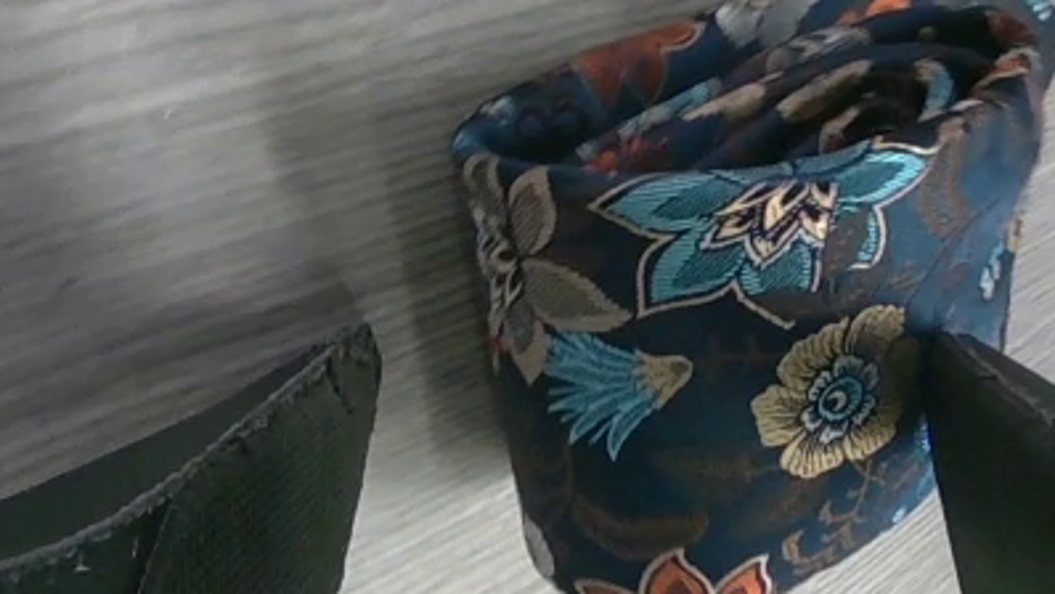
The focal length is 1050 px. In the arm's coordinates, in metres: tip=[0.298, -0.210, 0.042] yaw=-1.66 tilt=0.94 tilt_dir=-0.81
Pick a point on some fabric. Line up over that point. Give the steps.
Fabric: at (738, 210)
Going straight down, the gripper lands at: (660, 350)
Error right in the image ≈ -0.007 m (measured parallel to the ground, though from here the point appears right of the landing spot)
Error up in the image ≈ 0.024 m
Image right, in the arm's axes = (cos(yaw), sin(yaw)) = (cos(-1.66), sin(-1.66)) = (-0.089, -0.996)
Image up, in the arm's axes = (-sin(yaw), cos(yaw)) = (0.996, -0.089)
Move = error right × image right + error up × image up = -0.007 × (-0.089, -0.996) + 0.024 × (0.996, -0.089) = (0.025, 0.005) m
Target = tip + move = (0.298, -0.210) + (0.025, 0.005) = (0.323, -0.205) m
Length of the move = √(0.025² + 0.005²) = 0.025 m
Lined up before the move (within 0.02 m)? 0.025 ≥ 0.02, so no
